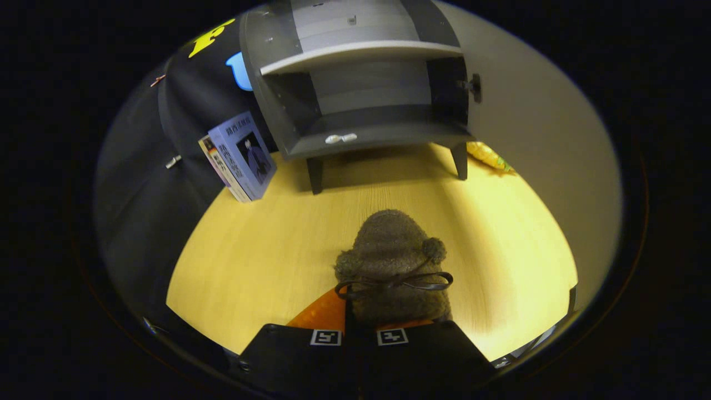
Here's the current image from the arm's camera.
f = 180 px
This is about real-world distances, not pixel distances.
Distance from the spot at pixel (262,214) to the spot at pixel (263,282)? 18.3 centimetres
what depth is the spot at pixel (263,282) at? 24.6 centimetres
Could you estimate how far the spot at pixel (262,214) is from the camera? 36.7 centimetres
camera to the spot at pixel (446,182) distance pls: 32.3 centimetres
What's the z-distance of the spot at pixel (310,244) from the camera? 28.7 centimetres
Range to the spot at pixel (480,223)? 24.2 centimetres
